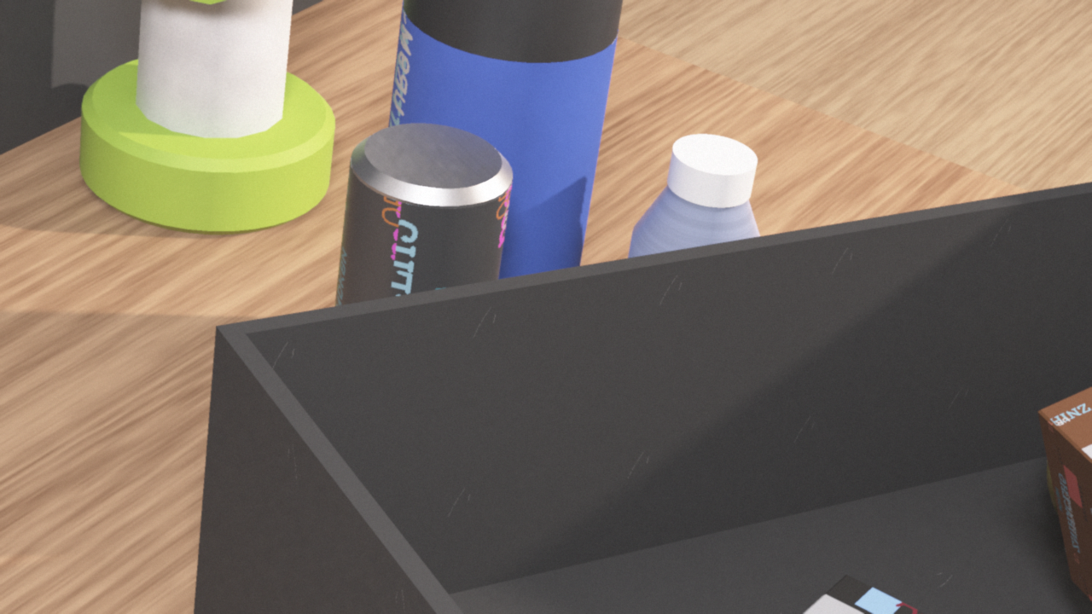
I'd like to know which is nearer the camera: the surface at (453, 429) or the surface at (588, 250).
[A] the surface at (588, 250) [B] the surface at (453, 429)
B
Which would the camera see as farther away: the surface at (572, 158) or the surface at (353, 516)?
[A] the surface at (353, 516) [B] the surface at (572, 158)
B
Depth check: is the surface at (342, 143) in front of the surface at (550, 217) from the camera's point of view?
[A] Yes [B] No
B
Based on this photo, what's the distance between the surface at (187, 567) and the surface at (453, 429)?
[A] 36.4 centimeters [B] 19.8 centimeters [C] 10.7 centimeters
C
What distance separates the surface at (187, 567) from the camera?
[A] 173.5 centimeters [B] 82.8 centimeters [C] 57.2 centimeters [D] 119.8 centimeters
B
